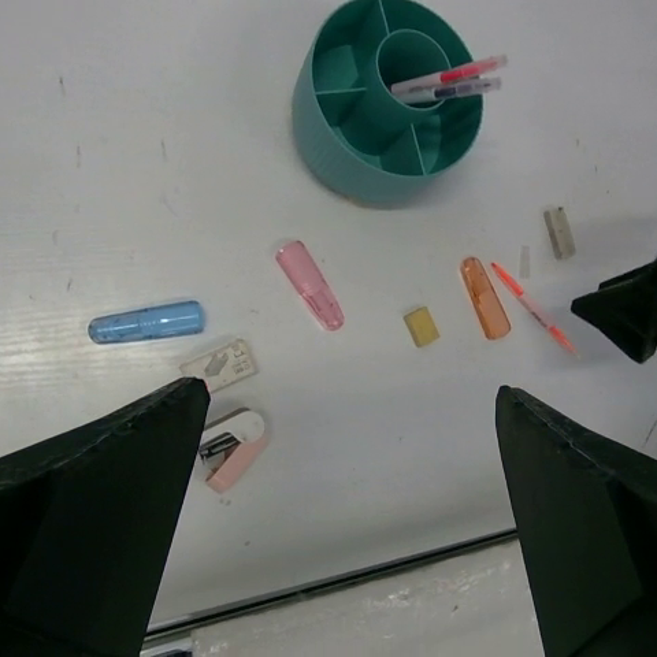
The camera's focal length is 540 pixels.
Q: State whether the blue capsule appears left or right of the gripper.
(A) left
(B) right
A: A
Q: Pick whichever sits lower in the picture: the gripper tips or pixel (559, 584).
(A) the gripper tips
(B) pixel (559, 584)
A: B
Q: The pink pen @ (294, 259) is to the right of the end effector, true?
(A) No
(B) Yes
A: A
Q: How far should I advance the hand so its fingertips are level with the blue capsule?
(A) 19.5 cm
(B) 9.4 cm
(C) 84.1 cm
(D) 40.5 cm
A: A
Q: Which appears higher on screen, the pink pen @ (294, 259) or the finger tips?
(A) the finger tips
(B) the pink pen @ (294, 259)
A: B
